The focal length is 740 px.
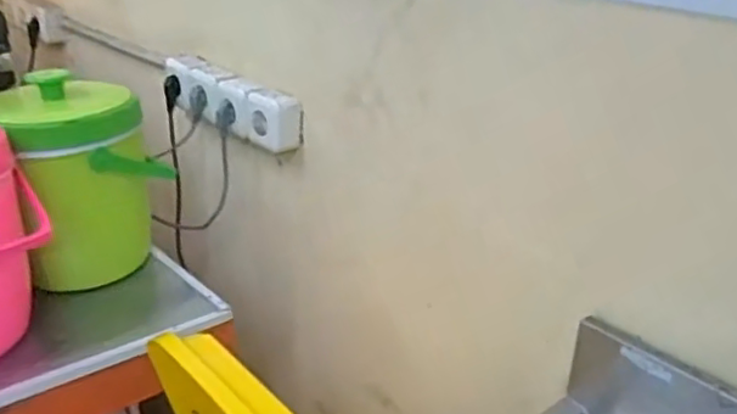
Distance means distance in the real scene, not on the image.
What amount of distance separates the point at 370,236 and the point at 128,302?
348mm

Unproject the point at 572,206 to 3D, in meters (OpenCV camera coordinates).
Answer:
(0.220, -0.001, 0.795)

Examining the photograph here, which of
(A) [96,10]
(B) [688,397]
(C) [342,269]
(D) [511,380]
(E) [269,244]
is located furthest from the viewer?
(A) [96,10]

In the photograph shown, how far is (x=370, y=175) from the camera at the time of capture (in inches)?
39.79

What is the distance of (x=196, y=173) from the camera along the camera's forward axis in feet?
4.217

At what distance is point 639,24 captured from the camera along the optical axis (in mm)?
680

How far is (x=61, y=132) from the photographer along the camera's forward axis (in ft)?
2.995

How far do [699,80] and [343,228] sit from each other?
1.861ft

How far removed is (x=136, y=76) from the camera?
1.612 metres

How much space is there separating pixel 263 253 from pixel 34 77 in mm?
454

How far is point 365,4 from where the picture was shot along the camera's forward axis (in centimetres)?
92.2

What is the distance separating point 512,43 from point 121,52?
1.084 metres

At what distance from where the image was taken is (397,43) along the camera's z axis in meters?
0.906

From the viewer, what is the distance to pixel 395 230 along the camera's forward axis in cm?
100.2

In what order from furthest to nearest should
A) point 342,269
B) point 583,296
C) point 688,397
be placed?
point 342,269, point 583,296, point 688,397

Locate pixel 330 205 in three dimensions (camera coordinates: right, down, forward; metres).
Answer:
(-0.057, -0.003, 1.096)

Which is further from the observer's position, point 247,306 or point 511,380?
point 247,306

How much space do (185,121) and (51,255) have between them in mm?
397

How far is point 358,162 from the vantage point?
1.019 meters

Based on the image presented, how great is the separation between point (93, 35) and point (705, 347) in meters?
1.407

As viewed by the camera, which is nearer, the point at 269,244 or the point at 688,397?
the point at 688,397

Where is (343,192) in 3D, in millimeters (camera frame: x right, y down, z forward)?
(-36, -20, 1067)

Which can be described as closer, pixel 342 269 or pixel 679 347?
pixel 679 347
